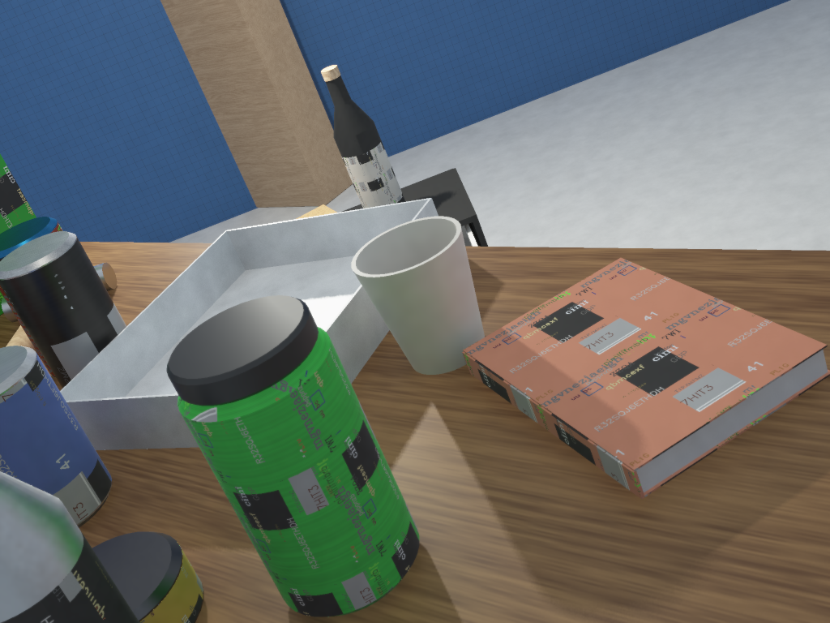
the surface at (349, 353) depth estimate: 29.0 inches
the cup at (423, 291)/the jar at (295, 455) closer to camera: the jar
direct distance the surface at (336, 307)–the jar at (295, 455): 14.0 inches
farther from camera (the can at (61, 302) vs the book at (644, 371)): the can
farther from viewpoint the surface at (663, 476) vs the surface at (361, 261): the surface at (361, 261)
